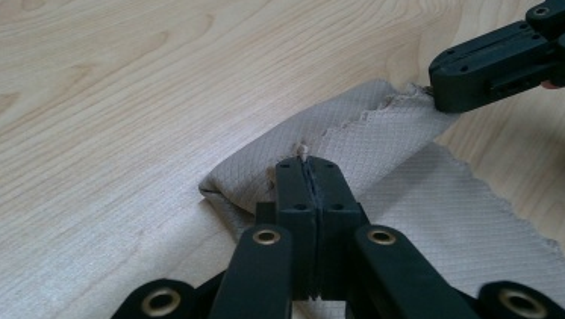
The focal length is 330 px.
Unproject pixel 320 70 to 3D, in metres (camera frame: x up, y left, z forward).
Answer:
(0.055, -0.023, 0.205)

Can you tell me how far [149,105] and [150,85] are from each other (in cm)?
1.3

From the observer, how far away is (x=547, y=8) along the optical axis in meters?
0.138

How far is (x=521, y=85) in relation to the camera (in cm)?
13.6

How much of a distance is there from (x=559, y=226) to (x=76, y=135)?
0.250m

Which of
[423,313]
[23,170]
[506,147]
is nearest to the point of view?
[423,313]

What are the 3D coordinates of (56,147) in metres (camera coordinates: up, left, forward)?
(0.005, 0.097, 0.137)

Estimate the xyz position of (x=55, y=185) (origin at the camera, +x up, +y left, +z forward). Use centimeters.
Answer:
(-1.0, 9.2, 12.9)

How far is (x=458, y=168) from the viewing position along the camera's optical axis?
0.600 feet

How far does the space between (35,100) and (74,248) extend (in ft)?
0.251

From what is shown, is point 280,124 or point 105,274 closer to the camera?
point 105,274

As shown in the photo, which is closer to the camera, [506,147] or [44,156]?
[44,156]

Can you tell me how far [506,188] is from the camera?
0.188 meters

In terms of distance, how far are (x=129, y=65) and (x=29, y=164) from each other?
0.228ft

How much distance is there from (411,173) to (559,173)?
10.9 centimetres

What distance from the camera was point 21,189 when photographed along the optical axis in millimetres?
124

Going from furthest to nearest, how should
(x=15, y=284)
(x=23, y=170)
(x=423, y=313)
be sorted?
(x=23, y=170) → (x=15, y=284) → (x=423, y=313)

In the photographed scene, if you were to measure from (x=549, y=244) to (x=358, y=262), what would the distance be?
15.8 cm

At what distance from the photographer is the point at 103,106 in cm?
15.4

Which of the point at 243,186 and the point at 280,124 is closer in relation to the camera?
the point at 243,186

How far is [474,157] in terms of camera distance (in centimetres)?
19.5

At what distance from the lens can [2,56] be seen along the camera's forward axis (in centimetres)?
15.5

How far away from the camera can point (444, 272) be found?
5.39 inches
